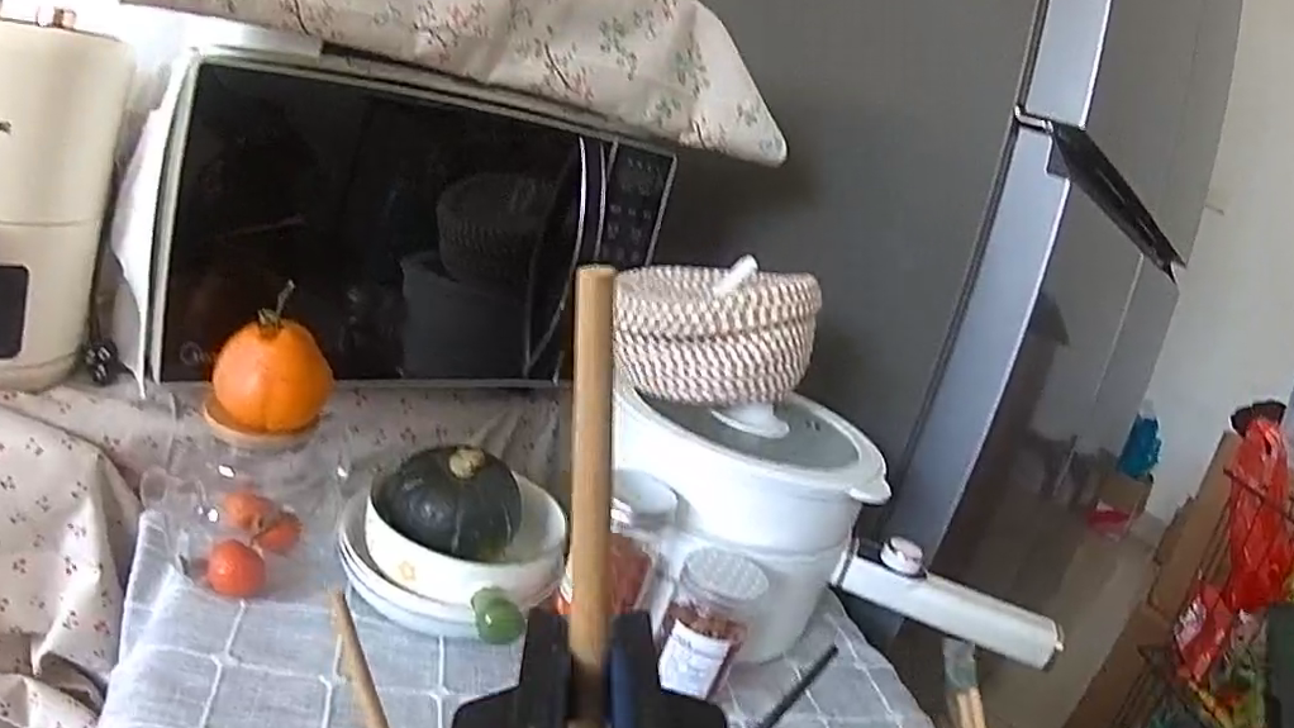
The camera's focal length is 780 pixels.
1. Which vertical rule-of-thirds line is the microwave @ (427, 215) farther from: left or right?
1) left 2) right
2
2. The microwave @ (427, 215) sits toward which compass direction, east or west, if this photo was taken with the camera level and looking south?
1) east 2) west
1
